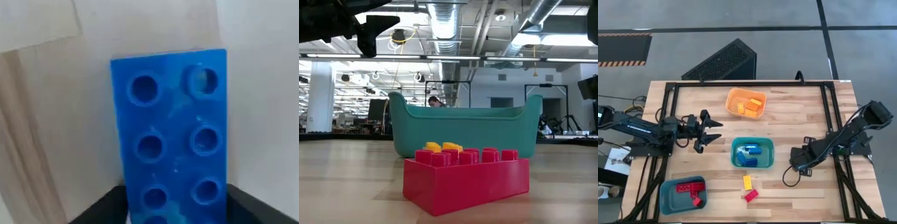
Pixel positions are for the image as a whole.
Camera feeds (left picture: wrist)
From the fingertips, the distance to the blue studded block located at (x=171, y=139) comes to 3.3 centimeters.
